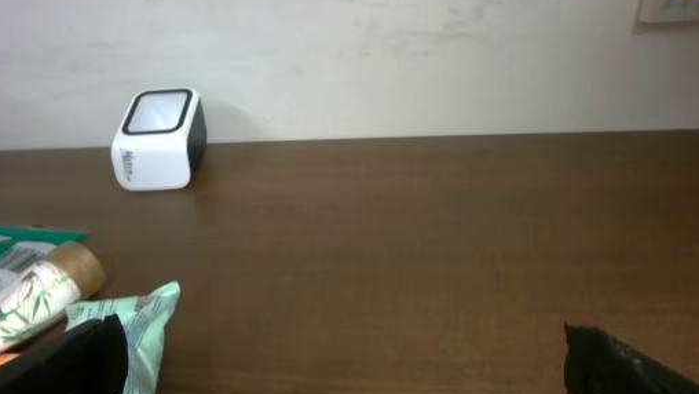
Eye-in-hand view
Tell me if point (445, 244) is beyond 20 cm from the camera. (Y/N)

Y.

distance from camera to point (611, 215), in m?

0.445 m.

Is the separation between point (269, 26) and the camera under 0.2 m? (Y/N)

N.

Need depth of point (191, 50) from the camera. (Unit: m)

0.586 m.

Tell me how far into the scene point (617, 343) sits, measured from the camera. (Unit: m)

0.084 m.

